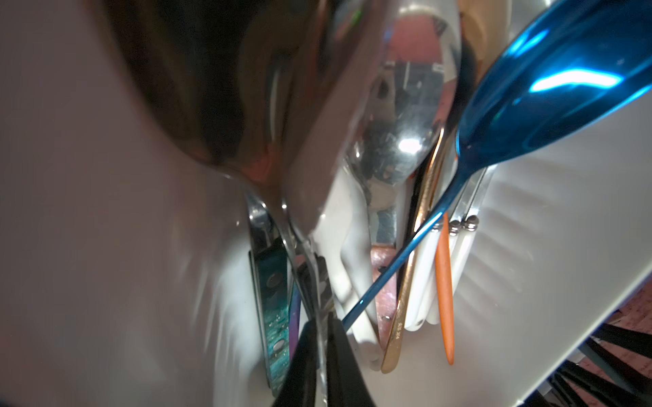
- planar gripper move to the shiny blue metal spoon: Right 66 mm / up 90 mm
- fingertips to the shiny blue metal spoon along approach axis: 6 mm
